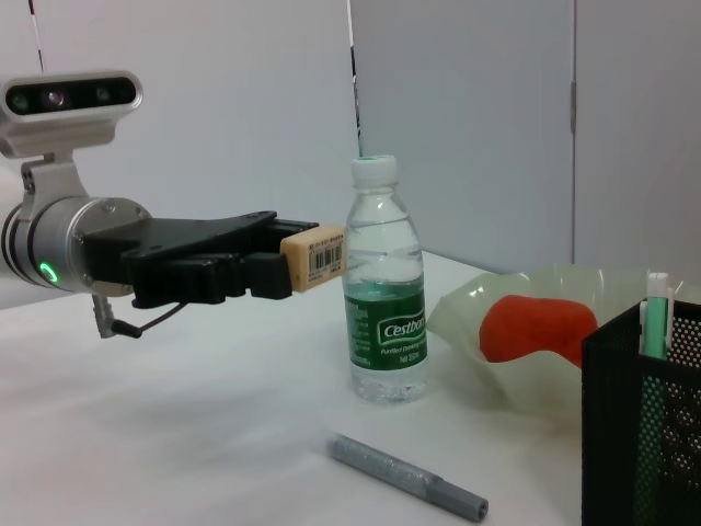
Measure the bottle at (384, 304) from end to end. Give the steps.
Real span: about 17.6 cm
Edges: (377, 157), (389, 402)
Span in pixels = sqrt((389 - 377)^2 + (402 - 157)^2) = 245 px
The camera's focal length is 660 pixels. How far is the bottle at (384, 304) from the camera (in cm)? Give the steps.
Depth = focal length * real span / span in pixels = 660 * 17.6 / 245 = 47.4 cm
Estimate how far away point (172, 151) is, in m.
0.877
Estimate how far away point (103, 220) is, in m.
0.371
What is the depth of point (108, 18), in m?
0.811
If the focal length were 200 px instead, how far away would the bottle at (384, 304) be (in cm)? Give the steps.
Depth = focal length * real span / span in pixels = 200 * 17.6 / 245 = 14.4 cm
